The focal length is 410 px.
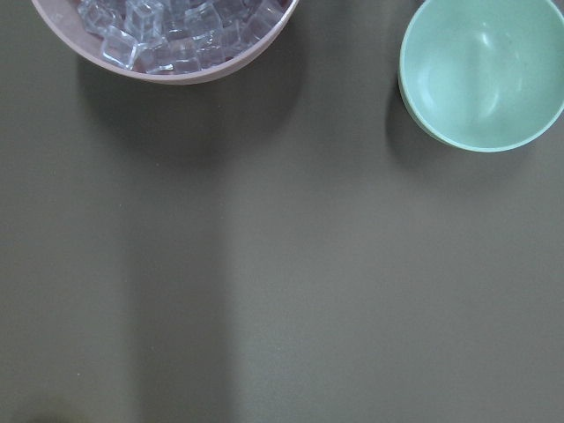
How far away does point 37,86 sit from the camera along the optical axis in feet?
1.181

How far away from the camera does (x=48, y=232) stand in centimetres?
36.3

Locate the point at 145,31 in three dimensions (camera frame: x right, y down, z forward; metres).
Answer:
(-0.102, -0.133, 0.303)

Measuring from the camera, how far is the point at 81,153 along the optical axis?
1.187ft

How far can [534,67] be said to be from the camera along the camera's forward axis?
0.330m

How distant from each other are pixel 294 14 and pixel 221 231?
0.203 m

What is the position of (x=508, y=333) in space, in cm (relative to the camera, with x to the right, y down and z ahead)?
(20.4, 11.2, 36.7)

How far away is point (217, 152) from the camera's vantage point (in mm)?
362

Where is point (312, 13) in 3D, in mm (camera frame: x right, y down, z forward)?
(26, -174, 360)

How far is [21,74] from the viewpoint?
0.360 meters

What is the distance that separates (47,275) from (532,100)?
1.445 ft

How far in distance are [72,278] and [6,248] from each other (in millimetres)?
65

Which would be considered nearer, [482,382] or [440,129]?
[440,129]

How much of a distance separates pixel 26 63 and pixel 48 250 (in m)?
0.167

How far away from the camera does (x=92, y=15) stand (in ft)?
0.995

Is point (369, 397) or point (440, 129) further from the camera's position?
point (369, 397)

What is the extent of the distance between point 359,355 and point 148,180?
0.246 metres

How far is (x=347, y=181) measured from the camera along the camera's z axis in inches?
14.31

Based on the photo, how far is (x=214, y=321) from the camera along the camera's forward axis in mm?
366

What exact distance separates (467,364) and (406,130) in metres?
0.218
